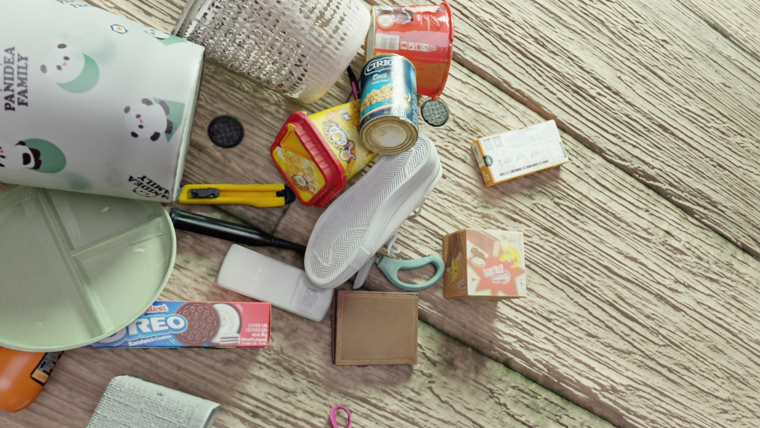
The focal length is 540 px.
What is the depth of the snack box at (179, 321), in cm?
65.6
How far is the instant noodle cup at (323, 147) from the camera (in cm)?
73.6
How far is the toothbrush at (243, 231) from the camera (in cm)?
71.7
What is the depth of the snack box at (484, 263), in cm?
78.5
